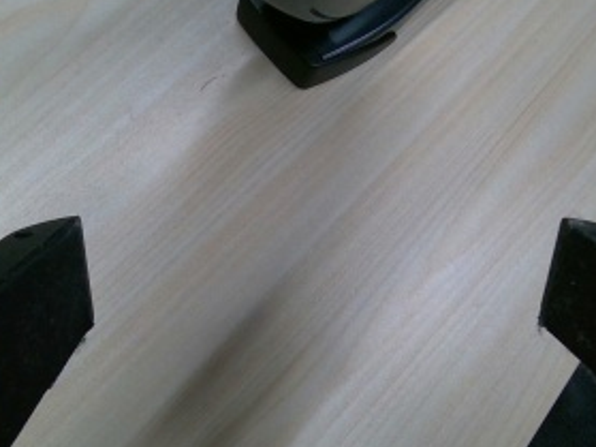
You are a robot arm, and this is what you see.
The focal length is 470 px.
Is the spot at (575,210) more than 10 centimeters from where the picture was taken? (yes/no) yes
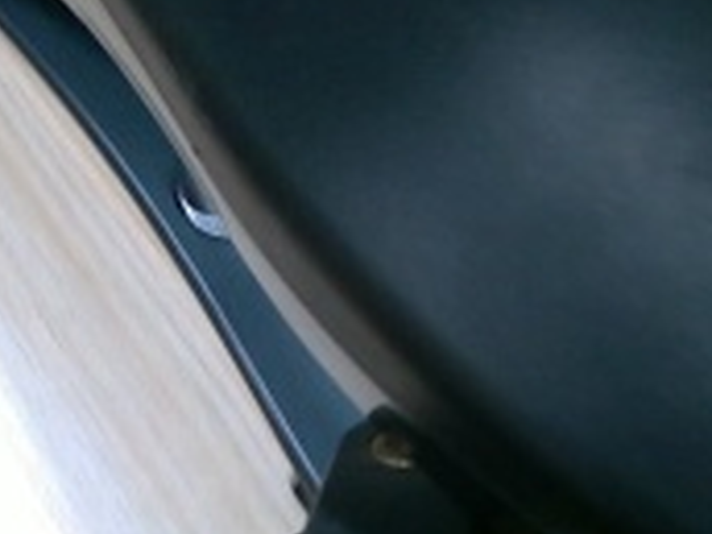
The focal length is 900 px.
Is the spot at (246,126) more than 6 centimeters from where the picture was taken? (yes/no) yes
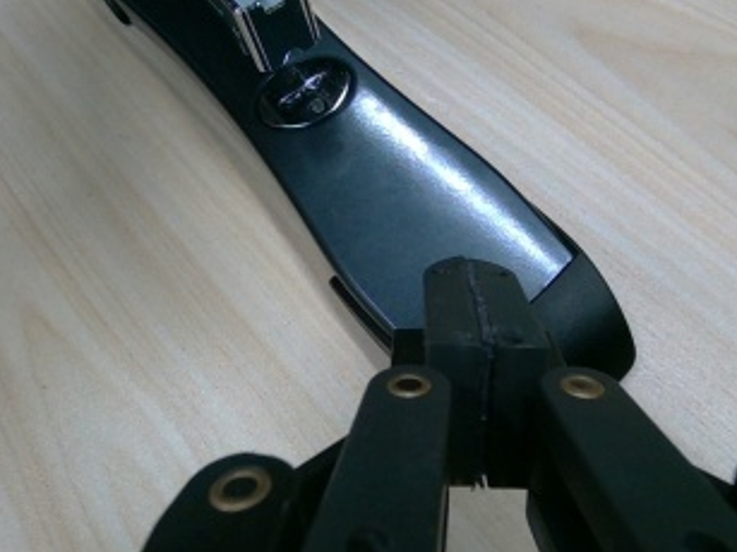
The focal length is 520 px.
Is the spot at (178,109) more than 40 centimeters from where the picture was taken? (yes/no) no
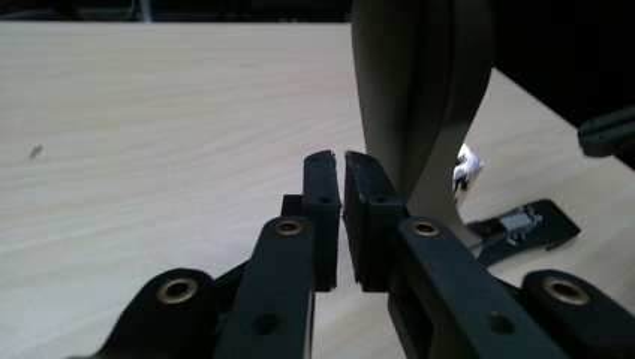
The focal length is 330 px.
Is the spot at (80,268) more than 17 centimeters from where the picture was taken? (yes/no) yes
